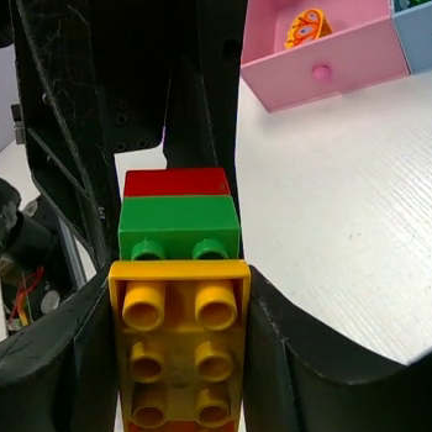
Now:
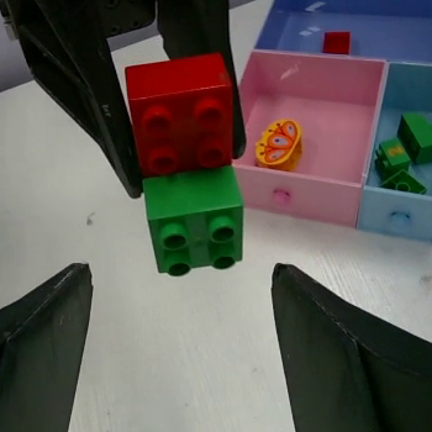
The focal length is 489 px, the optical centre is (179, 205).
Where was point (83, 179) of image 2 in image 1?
hidden
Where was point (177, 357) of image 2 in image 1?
[271, 255]
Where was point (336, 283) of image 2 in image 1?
[407, 129]
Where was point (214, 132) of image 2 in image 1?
moved
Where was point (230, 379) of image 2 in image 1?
[328, 254]
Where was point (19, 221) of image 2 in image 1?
hidden
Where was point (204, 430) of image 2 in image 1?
[316, 308]
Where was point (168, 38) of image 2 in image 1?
moved
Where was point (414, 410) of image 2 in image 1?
on the gripper
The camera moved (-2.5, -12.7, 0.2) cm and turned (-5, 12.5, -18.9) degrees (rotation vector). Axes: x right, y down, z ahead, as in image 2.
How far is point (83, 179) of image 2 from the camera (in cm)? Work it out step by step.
In image 1: hidden, so can't triangulate
Depth by eye: about 60.0 cm
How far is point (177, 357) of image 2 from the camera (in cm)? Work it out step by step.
In image 1: (271, 255)
Lens distortion: small
With the camera's turn undone = (271, 255) rotated by (5, -12.5, 18.9) degrees = (151, 222)
Disparity in y = 222 - 357 = -135 px
Pixels from centre = 222 - 205 = 17 px
Depth = (focal length * move down - pixels from centre * move ahead) / disparity = (489 * (-12.7) - 17 * 0.2) / (-135) = (-6210.3 - 3.4) / (-135) = -6213.7 / (-135) = 46.0 cm
